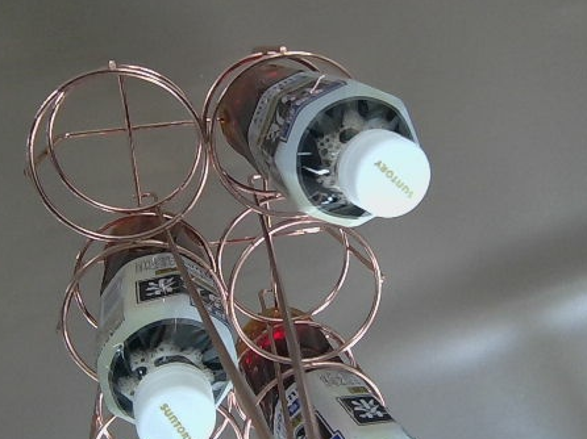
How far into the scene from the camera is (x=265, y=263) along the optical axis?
50.6 centimetres

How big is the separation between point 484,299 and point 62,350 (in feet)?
1.18

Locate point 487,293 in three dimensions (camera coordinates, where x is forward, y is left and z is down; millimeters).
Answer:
(541, -169, 65)

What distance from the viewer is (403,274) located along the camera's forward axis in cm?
52.6

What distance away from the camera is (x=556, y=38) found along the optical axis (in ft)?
1.63

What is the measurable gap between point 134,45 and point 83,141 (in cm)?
8.2

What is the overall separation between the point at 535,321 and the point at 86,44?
443 millimetres

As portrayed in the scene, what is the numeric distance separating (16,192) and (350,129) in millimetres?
310

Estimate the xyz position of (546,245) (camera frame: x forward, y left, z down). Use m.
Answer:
(0.539, -0.220, 0.022)

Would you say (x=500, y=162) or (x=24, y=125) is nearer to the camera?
(x=24, y=125)

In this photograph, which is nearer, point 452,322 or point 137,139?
point 137,139

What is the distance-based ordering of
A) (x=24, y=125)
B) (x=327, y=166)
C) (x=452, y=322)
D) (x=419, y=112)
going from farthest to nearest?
(x=452, y=322), (x=419, y=112), (x=24, y=125), (x=327, y=166)

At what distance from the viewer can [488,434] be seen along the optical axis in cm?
57.5

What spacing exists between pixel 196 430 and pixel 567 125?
0.41 meters

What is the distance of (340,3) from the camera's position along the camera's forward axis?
0.47m

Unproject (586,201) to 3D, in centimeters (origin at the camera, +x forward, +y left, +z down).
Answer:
(53.4, -25.2, -1.5)

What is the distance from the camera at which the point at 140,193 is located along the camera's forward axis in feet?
1.55

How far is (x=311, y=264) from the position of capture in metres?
0.51

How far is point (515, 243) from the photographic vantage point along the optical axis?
534 millimetres

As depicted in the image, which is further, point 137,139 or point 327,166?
point 137,139

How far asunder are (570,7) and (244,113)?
30.5 centimetres

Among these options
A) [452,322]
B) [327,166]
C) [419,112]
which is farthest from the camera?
[452,322]

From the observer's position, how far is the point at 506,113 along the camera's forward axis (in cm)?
50.5
